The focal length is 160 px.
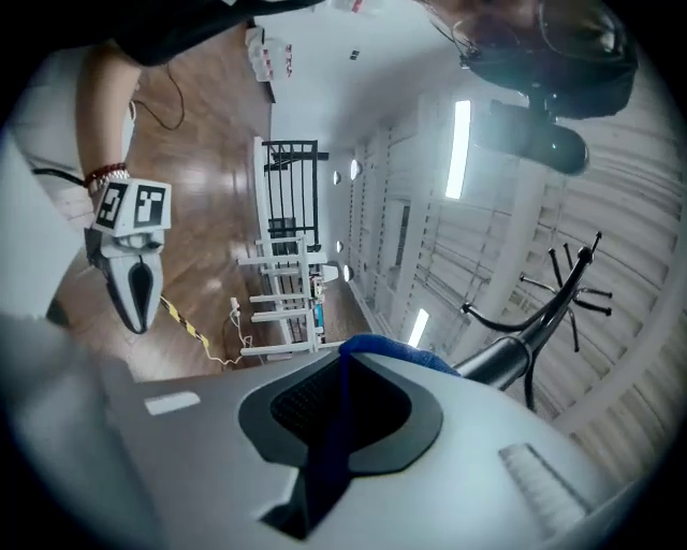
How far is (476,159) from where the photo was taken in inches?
63.44

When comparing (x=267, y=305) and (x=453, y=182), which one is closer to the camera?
(x=453, y=182)

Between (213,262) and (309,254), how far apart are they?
0.995 m

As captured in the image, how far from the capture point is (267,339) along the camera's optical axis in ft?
7.443

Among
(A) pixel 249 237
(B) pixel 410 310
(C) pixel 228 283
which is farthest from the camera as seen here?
(B) pixel 410 310

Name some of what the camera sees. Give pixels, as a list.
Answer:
- pole (505, 361)

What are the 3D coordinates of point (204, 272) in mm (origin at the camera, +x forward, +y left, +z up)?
(938, 1016, 1)

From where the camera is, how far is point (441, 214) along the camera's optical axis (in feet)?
8.105

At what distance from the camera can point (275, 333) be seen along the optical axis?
2829mm

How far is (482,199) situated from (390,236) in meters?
2.180

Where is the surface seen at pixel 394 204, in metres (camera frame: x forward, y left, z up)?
(3.353, -1.051, 1.499)

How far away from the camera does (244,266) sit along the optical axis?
172.5cm

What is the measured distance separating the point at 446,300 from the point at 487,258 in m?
1.055

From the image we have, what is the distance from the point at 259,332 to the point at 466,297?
303.0 cm

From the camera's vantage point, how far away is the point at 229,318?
1.223 m

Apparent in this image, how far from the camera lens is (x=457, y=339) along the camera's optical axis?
2268mm

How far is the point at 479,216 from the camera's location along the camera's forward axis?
178.1cm
